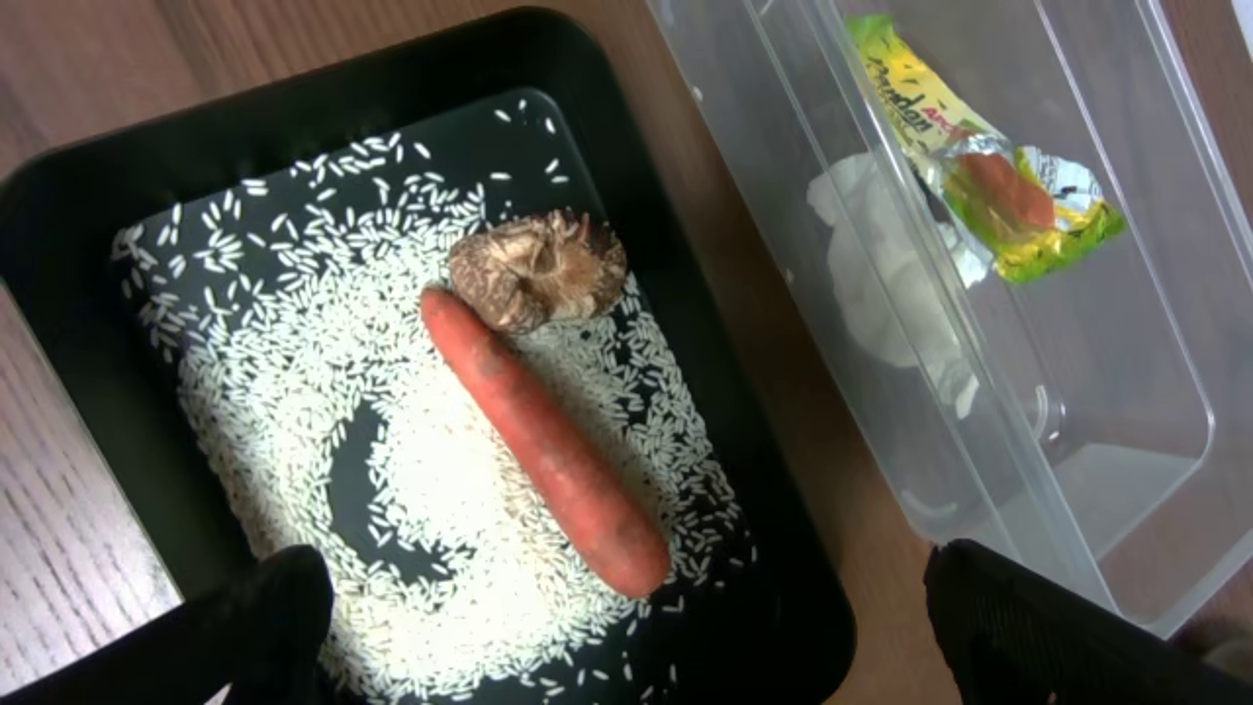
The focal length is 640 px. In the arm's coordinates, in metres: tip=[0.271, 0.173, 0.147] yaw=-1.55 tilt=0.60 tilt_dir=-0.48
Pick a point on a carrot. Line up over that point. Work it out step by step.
Carrot: at (549, 441)
Where the gripper would land: (499, 464)
Offset right in the image ≈ 0.013 m
Offset up in the image ≈ 0.011 m
Image right, in the arm's axes = (cos(yaw), sin(yaw)) = (cos(-1.55), sin(-1.55)) = (0.021, -1.000)
Image up, in the arm's axes = (-sin(yaw), cos(yaw)) = (1.000, 0.021)
Move = offset right × image right + offset up × image up = 0.013 × (0.021, -1.000) + 0.011 × (1.000, 0.021) = (0.011, -0.013) m
Goal = tip + move = (0.271, 0.173) + (0.011, -0.013) = (0.282, 0.160) m
Distance to move = √(0.011² + (-0.013)²) = 0.017 m
Lined up before the move (within 0.02 m)? 0.017 < 0.02, so yes
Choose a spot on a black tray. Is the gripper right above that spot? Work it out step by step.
Black tray: at (81, 177)
Where the gripper would land: (499, 464)
Offset right in the image ≈ -0.125 m
Offset up in the image ≈ 0.088 m
Image right, in the arm's axes = (cos(yaw), sin(yaw)) = (cos(-1.55), sin(-1.55)) = (0.021, -1.000)
Image up, in the arm's axes = (-sin(yaw), cos(yaw)) = (1.000, 0.021)
Move = offset right × image right + offset up × image up = -0.125 × (0.021, -1.000) + 0.088 × (1.000, 0.021) = (0.085, 0.127) m
Goal = tip + move = (0.271, 0.173) + (0.085, 0.127) = (0.356, 0.300) m
Distance to move = √(0.085² + 0.127²) = 0.153 m
Lined up (within 0.02 m)? 0.153 ≥ 0.02, so no
